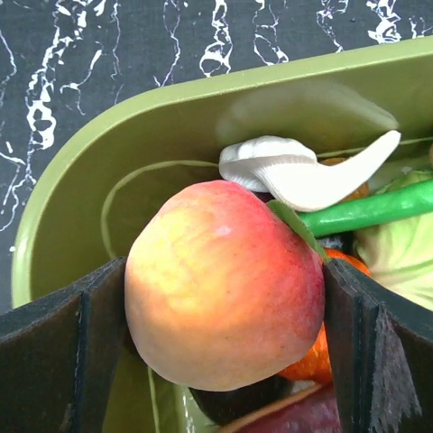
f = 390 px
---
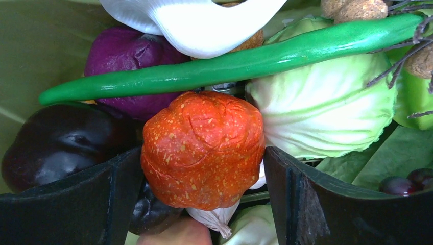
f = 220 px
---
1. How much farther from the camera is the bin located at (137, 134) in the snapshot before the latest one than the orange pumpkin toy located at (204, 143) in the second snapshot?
5.9 cm.
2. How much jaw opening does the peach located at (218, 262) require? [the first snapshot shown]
6.5 cm.
